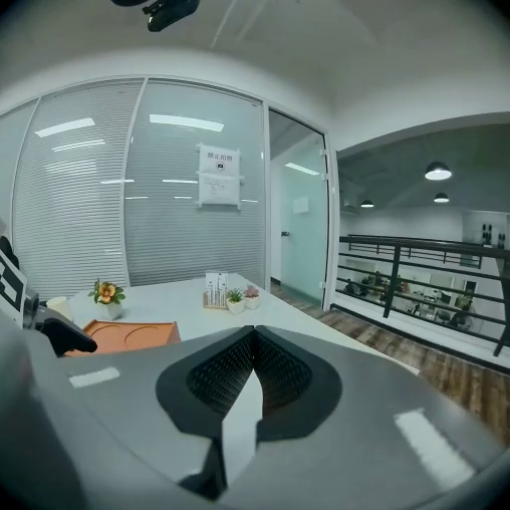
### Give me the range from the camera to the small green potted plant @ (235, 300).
50.7 centimeters

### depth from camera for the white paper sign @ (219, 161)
102.4 centimeters

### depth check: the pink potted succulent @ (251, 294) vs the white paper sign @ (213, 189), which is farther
the white paper sign

